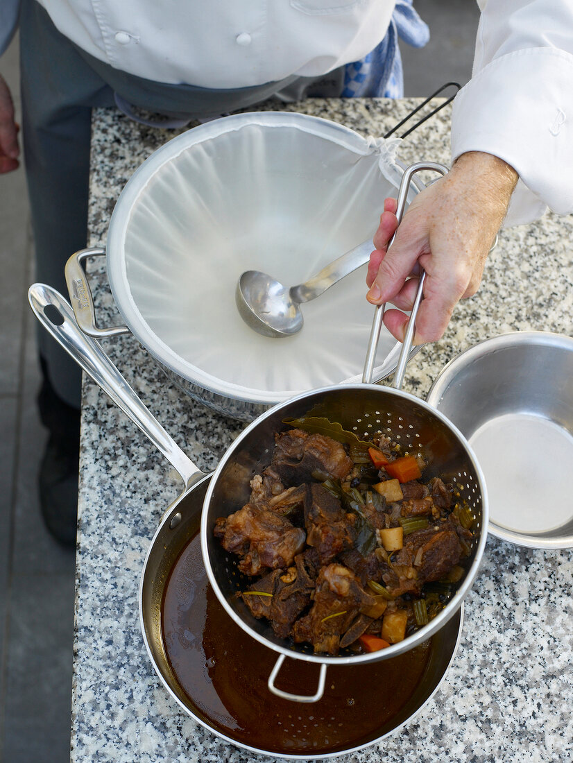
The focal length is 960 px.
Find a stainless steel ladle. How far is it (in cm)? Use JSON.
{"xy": [285, 300], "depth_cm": 95.2}
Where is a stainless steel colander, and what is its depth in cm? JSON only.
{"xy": [365, 422], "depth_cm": 81.8}
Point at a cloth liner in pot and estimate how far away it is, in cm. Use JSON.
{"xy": [237, 231], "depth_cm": 100.9}
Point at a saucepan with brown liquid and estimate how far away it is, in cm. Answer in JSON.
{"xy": [208, 628], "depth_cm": 82.9}
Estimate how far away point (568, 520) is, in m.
0.907
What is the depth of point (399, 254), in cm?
80.6
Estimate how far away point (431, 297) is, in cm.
79.3
